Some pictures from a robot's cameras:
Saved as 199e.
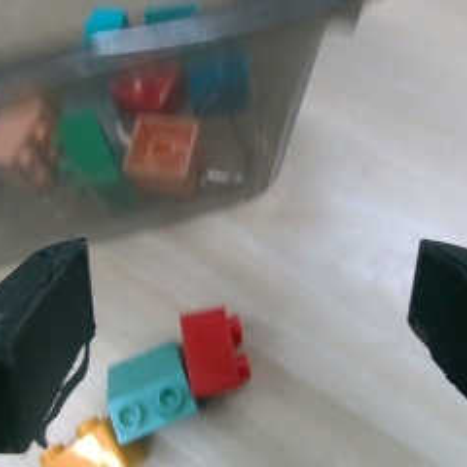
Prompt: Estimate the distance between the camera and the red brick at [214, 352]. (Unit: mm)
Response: 164 millimeters.

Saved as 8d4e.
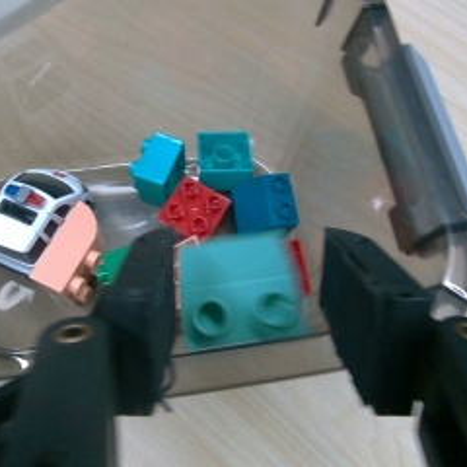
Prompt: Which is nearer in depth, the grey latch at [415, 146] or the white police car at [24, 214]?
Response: The grey latch.

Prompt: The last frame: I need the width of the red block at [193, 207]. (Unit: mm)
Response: 32 millimeters.

